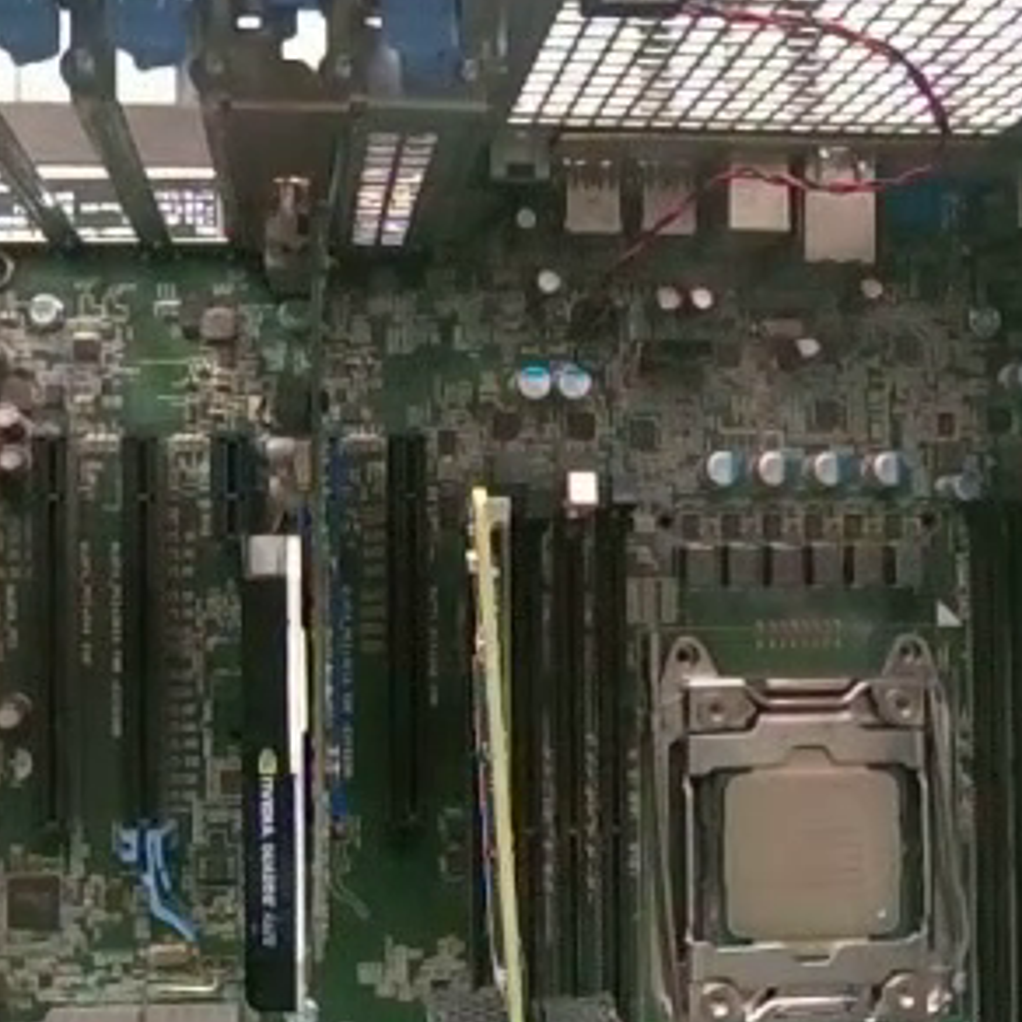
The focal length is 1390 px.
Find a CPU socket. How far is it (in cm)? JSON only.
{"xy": [806, 883], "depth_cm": 33.0}
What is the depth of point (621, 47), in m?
0.254
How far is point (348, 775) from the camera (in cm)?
32.8
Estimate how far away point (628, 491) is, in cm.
33.5
